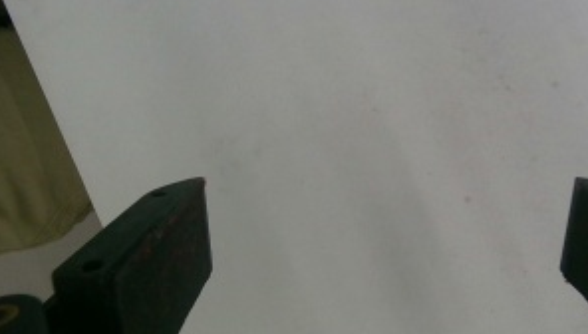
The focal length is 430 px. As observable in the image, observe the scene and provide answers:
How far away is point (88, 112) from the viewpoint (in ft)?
0.728

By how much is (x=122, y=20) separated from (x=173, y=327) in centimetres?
17.9

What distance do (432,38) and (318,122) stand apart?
65mm

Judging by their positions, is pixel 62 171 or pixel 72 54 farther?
pixel 62 171

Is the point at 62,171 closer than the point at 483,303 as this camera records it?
No

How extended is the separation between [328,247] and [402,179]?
0.047 meters

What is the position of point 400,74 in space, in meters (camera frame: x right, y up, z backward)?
(0.049, 0.043, -0.195)

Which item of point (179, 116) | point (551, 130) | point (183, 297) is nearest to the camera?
point (183, 297)

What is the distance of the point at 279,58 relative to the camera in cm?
20.5

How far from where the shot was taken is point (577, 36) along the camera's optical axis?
0.594 feet

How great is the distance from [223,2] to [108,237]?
0.161m

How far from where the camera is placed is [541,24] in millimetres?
184

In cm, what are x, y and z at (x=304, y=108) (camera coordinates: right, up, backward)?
(0.6, 2.7, -20.3)

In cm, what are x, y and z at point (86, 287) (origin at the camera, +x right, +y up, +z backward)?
(-2.9, -1.7, -6.4)

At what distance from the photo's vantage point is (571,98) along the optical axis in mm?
182

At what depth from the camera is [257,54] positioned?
0.679ft

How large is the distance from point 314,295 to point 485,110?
0.117 m

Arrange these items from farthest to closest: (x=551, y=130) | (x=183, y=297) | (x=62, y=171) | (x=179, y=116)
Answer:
(x=62, y=171) → (x=179, y=116) → (x=551, y=130) → (x=183, y=297)

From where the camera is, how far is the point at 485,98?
7.42 inches

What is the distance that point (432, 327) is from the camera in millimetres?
193

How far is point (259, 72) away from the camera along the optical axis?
207mm

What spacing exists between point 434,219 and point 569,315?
7.6 cm

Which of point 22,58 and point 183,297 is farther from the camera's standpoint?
point 22,58
